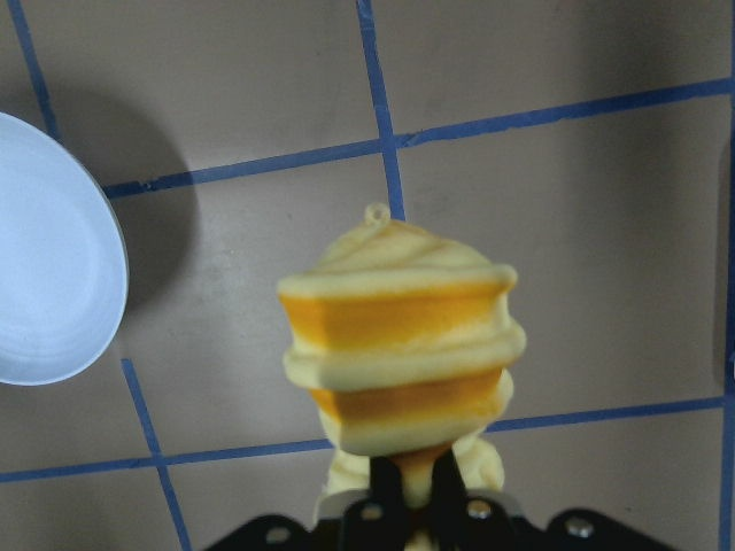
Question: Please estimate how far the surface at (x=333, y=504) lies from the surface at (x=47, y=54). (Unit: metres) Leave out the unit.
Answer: 0.401

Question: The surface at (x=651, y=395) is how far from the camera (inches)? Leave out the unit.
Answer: 16.9

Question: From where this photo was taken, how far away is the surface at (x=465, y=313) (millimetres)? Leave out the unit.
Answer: 136

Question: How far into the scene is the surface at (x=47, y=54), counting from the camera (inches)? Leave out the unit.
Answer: 15.0

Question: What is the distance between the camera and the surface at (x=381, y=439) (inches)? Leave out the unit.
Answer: 5.3

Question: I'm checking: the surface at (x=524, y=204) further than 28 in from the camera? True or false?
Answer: False

